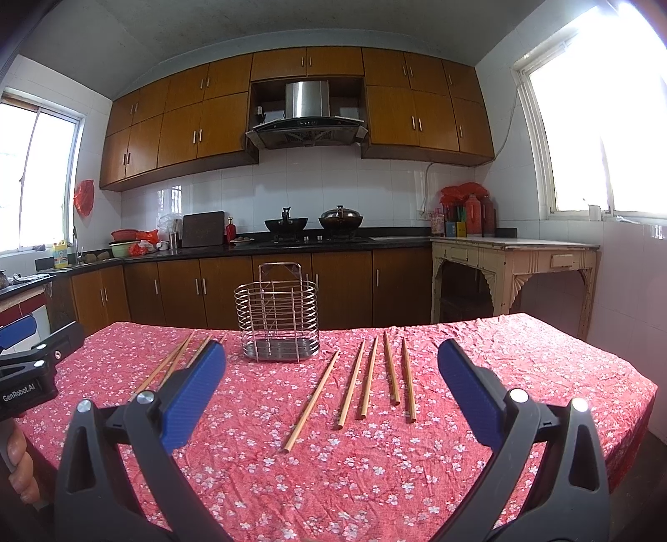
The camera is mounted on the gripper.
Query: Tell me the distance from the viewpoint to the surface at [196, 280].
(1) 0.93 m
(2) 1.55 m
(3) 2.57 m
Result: 2
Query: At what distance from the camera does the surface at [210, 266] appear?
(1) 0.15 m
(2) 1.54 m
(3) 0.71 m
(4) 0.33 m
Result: 2
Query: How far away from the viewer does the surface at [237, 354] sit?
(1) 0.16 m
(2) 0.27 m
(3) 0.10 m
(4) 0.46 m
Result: 4
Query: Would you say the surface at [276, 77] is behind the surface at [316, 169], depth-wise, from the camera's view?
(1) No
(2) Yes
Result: 1
